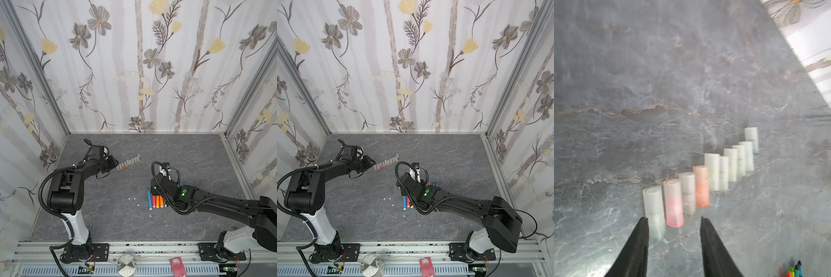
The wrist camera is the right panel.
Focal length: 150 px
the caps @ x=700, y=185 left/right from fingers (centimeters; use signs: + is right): +2.6
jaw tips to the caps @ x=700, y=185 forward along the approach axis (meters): 0.054
